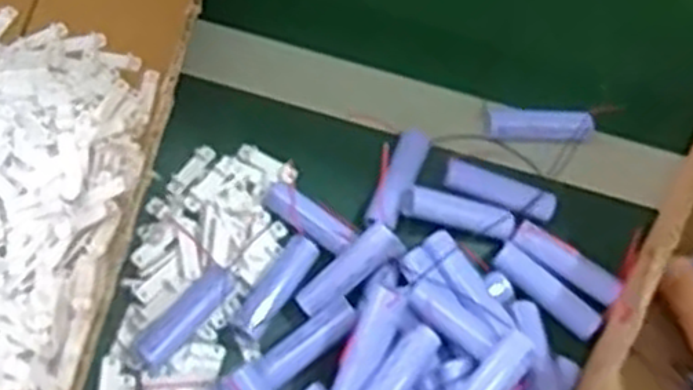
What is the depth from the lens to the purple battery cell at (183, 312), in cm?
52.1
